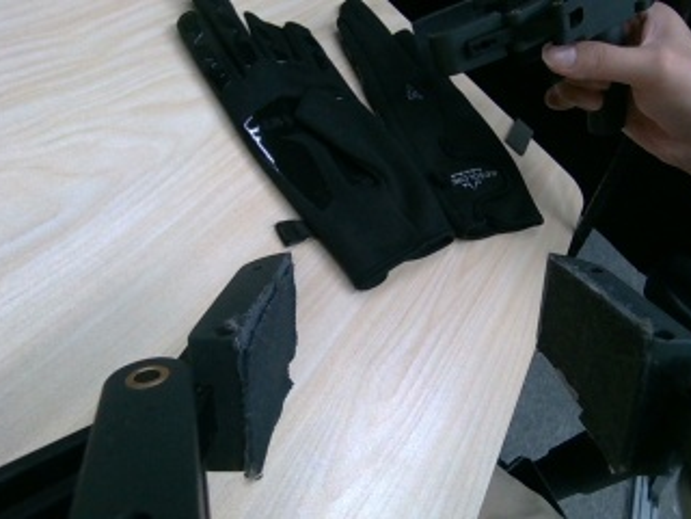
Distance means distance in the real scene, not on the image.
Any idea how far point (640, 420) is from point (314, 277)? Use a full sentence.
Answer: The straight-line distance between point (640, 420) and point (314, 277) is 0.183 meters.
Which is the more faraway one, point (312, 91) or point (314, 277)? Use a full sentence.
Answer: Between point (314, 277) and point (312, 91), the one that lies farther from the camera is point (312, 91).
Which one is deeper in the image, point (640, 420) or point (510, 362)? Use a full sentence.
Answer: Of point (510, 362) and point (640, 420), the camera is farther from point (510, 362).
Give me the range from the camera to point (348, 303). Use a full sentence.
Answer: The camera is separated from point (348, 303) by 0.242 meters.
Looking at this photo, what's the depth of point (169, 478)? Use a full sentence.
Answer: Seen from the camera, point (169, 478) lies at a depth of 0.051 meters.
